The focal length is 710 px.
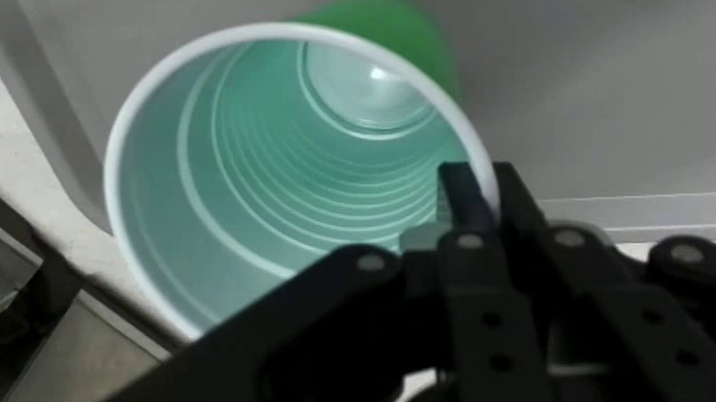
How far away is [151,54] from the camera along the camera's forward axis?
35.3 centimetres

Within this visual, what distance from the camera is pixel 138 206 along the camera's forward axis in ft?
0.594

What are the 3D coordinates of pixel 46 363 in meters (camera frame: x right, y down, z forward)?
(-0.188, 0.097, 0.436)

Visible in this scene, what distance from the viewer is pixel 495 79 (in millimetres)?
339

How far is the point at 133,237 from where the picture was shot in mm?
179

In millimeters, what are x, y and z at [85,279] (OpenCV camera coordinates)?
(-185, 53, 487)

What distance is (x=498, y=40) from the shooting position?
1.062 feet

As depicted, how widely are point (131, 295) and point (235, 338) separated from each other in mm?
422

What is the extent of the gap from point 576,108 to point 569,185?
0.050 meters

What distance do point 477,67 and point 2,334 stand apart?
1.176ft

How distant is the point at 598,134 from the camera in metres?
0.353

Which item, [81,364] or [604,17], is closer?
[604,17]

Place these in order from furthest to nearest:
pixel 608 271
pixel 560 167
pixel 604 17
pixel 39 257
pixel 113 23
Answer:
pixel 39 257
pixel 560 167
pixel 113 23
pixel 604 17
pixel 608 271

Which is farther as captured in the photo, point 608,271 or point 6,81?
point 6,81

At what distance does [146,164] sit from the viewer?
0.600 feet

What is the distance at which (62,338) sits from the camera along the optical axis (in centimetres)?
44.8

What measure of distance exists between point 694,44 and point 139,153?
253 mm

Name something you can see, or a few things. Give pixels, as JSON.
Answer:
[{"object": "green plastic cup", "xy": [393, 21]}]
